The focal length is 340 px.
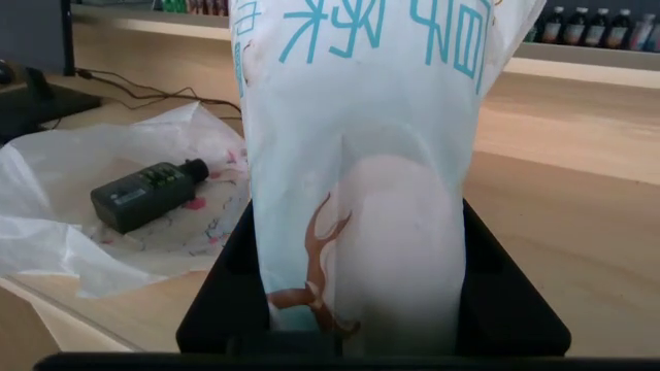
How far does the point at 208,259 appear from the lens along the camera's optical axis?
30.5 cm

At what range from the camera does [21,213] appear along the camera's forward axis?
33.3 cm

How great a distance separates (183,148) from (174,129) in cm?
3.0

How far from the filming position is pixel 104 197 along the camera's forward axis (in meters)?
0.34

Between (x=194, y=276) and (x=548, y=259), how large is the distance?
0.34 meters

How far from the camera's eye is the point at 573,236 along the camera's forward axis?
36.2 centimetres

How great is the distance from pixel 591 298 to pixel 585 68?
0.836ft

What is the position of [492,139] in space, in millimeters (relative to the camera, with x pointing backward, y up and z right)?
(-516, 75, 250)

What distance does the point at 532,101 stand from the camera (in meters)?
0.47

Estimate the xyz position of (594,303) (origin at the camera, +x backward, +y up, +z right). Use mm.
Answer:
(-291, -99, 230)

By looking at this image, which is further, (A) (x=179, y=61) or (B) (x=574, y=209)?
(A) (x=179, y=61)

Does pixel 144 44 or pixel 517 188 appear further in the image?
pixel 144 44

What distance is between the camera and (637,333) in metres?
0.27

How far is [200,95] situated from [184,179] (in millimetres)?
393

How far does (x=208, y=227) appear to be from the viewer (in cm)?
35.6

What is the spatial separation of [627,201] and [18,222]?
667 mm

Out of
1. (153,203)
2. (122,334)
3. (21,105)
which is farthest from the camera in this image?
(21,105)

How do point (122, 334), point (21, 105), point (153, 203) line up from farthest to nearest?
1. point (21, 105)
2. point (153, 203)
3. point (122, 334)

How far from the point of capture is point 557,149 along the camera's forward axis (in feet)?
1.59

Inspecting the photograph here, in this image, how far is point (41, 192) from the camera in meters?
0.36

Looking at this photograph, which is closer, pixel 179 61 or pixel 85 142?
pixel 85 142

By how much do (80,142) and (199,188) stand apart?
16.2 centimetres

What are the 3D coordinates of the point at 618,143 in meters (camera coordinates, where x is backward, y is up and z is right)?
(-0.451, 0.061, 0.389)
